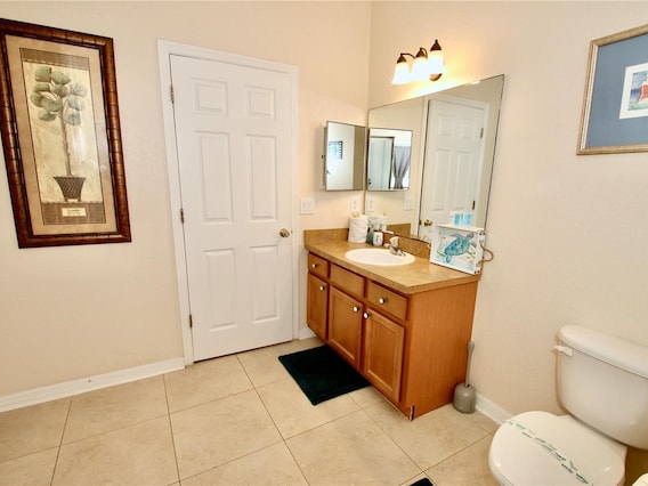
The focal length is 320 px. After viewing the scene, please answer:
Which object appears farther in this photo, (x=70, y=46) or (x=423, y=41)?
(x=423, y=41)

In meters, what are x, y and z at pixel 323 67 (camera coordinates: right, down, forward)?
(0.00, -1.30, 2.38)

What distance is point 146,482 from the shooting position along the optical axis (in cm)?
144

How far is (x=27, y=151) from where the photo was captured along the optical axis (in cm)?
169

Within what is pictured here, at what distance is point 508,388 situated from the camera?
1.74 meters

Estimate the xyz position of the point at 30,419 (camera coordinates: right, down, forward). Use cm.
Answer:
(-164, 98, 181)

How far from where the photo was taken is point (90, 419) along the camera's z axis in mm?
1805

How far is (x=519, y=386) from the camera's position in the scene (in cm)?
168

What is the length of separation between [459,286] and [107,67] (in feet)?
7.48

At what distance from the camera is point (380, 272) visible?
178 centimetres

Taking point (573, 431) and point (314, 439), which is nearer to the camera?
point (573, 431)

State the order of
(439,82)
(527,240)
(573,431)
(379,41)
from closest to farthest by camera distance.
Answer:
(573,431), (527,240), (439,82), (379,41)

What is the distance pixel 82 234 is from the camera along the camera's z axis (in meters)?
1.87

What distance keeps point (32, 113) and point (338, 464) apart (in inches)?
92.5

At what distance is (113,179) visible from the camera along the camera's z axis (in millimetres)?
1881

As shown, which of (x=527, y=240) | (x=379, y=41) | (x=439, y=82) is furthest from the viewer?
(x=379, y=41)

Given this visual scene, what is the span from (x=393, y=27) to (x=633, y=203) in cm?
188

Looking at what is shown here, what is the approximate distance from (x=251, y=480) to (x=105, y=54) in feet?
7.54

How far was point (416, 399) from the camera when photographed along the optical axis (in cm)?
177

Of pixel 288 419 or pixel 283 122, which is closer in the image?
pixel 288 419

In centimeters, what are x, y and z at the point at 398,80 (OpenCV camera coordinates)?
(48, -105, 205)

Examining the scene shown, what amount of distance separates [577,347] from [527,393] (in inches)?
20.5

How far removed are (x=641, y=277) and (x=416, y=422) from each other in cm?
126
